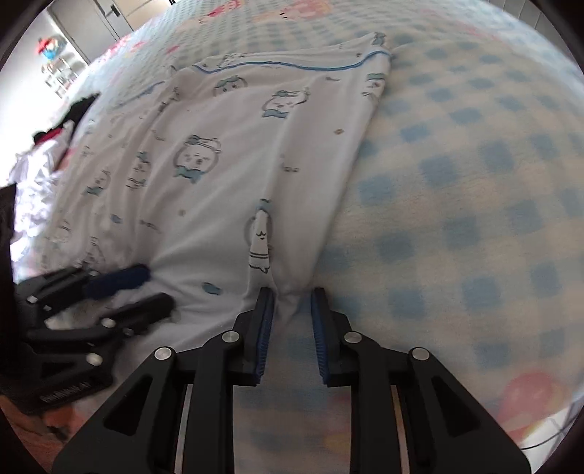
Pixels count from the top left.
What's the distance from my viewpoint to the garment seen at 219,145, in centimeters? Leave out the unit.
14.3

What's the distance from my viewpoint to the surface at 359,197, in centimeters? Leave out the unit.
10.9

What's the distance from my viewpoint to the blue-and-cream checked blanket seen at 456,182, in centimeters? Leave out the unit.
8.2

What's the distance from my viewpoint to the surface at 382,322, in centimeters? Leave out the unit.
8.7

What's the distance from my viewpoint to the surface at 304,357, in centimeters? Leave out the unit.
9.4

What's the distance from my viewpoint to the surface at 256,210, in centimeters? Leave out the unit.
11.8

